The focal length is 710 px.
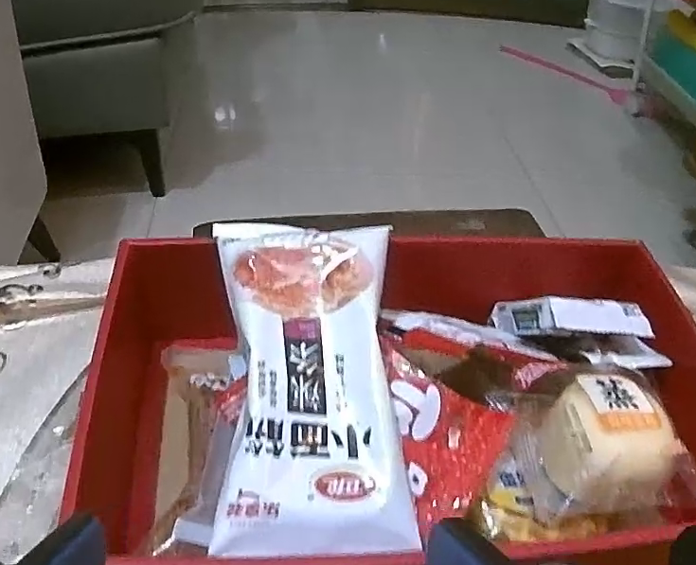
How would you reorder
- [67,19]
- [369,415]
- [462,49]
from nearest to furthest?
[369,415], [67,19], [462,49]

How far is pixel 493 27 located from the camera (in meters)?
1.767

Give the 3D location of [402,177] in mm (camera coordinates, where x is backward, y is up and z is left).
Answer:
(-1106, 166, -88)

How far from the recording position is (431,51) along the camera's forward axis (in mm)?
1580

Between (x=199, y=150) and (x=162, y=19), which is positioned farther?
(x=199, y=150)

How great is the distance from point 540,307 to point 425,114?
1.016m

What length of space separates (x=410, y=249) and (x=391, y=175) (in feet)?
2.512

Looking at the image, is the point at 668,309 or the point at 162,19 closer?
the point at 668,309

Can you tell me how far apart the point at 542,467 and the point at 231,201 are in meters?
0.813

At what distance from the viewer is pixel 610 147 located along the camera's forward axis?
1.260 m

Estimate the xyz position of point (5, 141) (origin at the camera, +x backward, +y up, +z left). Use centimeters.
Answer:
(-66.2, 15.5, 35.0)

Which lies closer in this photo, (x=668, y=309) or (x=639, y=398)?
(x=639, y=398)

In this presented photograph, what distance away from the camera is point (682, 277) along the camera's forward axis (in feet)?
1.579

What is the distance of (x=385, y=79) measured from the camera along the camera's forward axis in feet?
4.660

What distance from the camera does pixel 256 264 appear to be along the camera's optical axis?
269mm

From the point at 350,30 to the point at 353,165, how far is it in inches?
27.33

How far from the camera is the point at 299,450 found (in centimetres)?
23.4

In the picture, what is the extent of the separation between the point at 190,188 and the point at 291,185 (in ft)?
0.499

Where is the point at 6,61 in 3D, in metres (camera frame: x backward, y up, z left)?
(-0.653, 0.243, 0.349)

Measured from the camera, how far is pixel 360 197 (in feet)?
3.460

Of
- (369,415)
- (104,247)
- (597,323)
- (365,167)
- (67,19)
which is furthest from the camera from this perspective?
(365,167)

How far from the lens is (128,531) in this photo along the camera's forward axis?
0.276 meters
